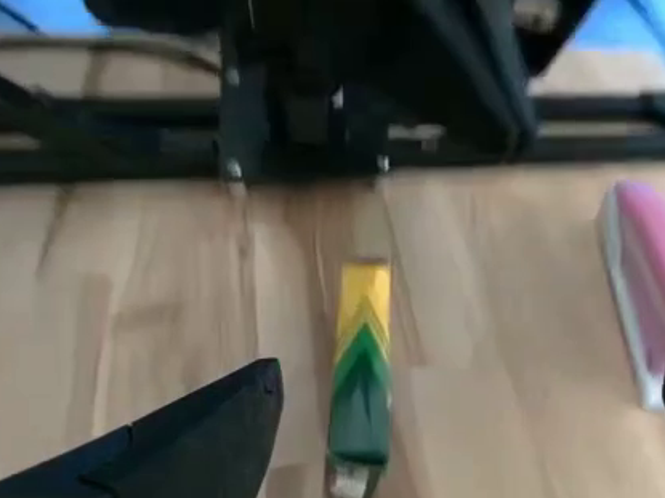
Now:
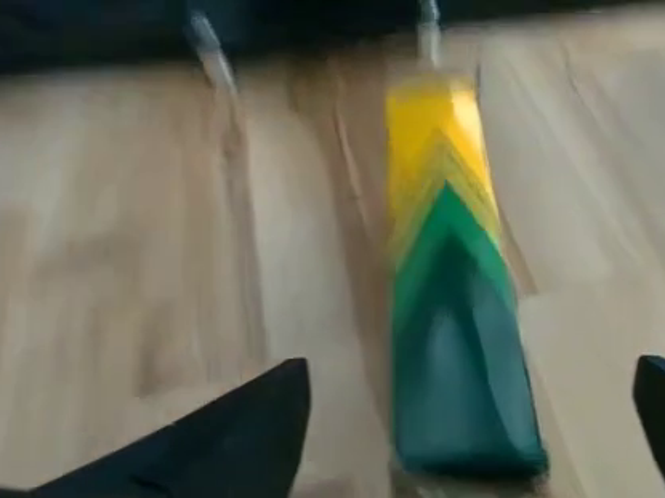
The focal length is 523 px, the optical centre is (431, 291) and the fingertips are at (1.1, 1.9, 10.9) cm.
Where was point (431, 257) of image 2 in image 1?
[354, 361]
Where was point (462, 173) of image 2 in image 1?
[375, 318]
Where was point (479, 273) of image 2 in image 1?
[373, 373]
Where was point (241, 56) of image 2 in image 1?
[254, 183]
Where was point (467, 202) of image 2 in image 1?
[374, 334]
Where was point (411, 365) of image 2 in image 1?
[338, 409]
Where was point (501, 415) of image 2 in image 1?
[375, 436]
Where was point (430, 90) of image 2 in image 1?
[366, 270]
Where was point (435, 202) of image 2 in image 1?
[358, 332]
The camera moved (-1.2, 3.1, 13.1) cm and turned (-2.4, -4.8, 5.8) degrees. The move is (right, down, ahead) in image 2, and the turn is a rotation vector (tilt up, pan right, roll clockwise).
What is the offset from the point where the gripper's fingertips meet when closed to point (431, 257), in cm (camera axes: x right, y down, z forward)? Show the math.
In image 1: (354, 361)
Lens distortion: small
Without the rotation = (354, 361) rotated by (2.4, 4.8, -5.8) degrees = (405, 343)
Parallax in y = 343 − 257 = 86 px
Pixels from centre = 343 − 291 = 52 px
Depth = (focal length × move down − pixels from centre × move ahead) ÷ parallax = (523 × 3.1 − 52 × 13.1) ÷ 86 = (1621.3 − 681.2) ÷ 86 = 940.1 ÷ 86 = 10.9 cm
Right of the camera = (x − centre x) × depth ÷ focal length = (431 − 431) × 10.9 ÷ 523 = 0.0 cm
Down from the camera = (y − centre y) × depth ÷ focal length = (257 − 291) × 10.9 ÷ 523 = -0.7 cm
From the fingertips = (right, down, depth) − fingertips = (0.0, -0.7, 10.9) − (1.1, 1.9, 10.9) = (-1.1, -2.6, 0.0) cm
Between the fingers? no
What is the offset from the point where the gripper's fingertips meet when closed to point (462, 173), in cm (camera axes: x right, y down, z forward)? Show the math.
In image 1: (375, 318)
Lens distortion: small
Without the rotation = (375, 318) rotated by (2.4, 4.8, -5.8) degrees = (421, 299)
Parallax in y = 299 − 173 = 126 px
Pixels from centre = 299 − 291 = 8 px
Depth = (focal length × move down − pixels from centre × move ahead) ÷ parallax = (523 × 3.1 − 8 × 13.1) ÷ 126 = (1621.3 − 104.8) ÷ 126 = 1516.5 ÷ 126 = 12.0 cm
Right of the camera = (x − centre x) × depth ÷ focal length = (462 − 431) × 12.0 ÷ 523 = 0.7 cm
Down from the camera = (y − centre y) × depth ÷ focal length = (173 − 291) × 12.0 ÷ 523 = -2.7 cm
From the fingertips = (right, down, depth) − fingertips = (0.7, -2.7, 12.0) − (1.1, 1.9, 10.9) = (-0.4, -4.6, 1.1) cm
Between the fingers? no
